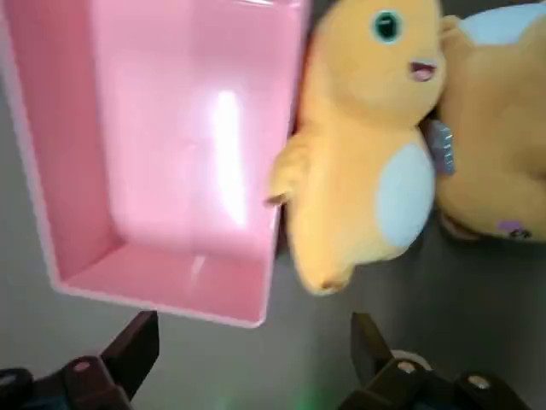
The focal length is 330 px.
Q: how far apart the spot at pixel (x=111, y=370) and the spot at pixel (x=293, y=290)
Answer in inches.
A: 14.3 inches
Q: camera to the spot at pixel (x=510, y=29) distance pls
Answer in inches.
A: 9.5 inches
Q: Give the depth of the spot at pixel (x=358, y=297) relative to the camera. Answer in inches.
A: 17.6 inches
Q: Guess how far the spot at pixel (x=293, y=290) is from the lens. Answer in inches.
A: 17.9 inches
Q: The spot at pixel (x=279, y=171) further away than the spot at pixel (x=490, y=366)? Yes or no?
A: no
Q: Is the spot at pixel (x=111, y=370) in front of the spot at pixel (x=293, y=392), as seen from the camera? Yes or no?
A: yes
